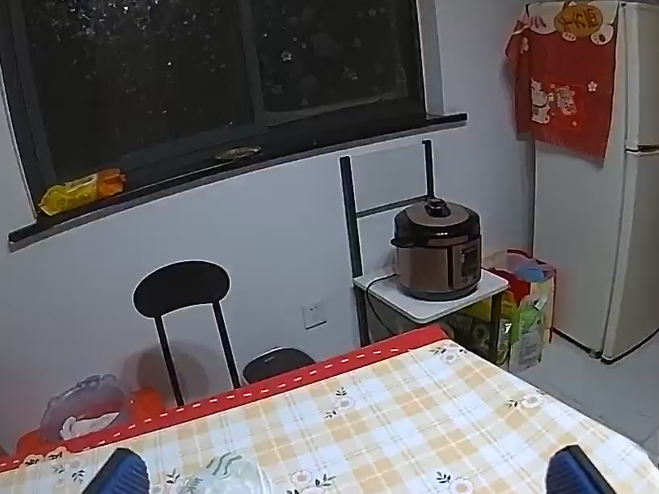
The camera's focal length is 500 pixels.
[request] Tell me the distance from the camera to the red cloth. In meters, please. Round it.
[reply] I'd say 1.5 m.
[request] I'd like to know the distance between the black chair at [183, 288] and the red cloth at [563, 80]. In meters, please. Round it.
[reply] Estimated: 1.5 m.
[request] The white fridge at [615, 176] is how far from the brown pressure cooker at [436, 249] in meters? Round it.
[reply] Somewhere around 0.7 m.
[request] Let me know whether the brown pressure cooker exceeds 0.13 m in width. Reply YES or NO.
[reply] YES
